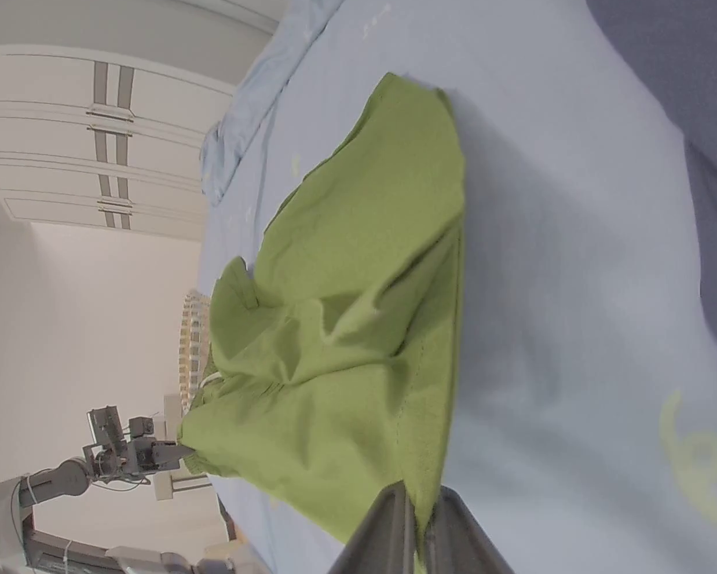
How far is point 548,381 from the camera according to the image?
0.324 ft

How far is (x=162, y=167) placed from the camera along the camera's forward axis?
5.042 ft

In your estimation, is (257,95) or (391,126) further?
(257,95)

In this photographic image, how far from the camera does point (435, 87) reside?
18.2cm

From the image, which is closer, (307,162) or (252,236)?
(307,162)

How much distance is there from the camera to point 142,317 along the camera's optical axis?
99.75 inches

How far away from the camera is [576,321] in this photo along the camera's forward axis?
0.309ft

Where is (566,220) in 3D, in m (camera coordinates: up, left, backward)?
(0.030, -0.083, -0.104)

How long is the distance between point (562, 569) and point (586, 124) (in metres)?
0.193

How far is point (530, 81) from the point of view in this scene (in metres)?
0.127

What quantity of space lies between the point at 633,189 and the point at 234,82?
1478mm

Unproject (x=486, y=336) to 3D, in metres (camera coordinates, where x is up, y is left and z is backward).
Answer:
(-0.022, -0.058, -0.127)

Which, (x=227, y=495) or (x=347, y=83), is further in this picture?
(x=227, y=495)

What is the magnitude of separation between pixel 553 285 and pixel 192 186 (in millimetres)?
2056

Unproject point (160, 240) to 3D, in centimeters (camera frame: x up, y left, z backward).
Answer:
(44.3, 174.2, -246.6)

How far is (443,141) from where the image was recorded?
0.509 feet

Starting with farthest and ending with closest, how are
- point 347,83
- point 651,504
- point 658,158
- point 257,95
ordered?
point 257,95
point 347,83
point 658,158
point 651,504

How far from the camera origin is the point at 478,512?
0.110m

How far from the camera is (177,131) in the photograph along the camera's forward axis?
1323 mm

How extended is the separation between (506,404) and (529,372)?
0.70 inches

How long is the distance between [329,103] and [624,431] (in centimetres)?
40.4

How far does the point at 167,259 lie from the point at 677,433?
312.9 cm

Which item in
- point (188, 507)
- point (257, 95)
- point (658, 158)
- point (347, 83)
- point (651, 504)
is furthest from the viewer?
point (188, 507)
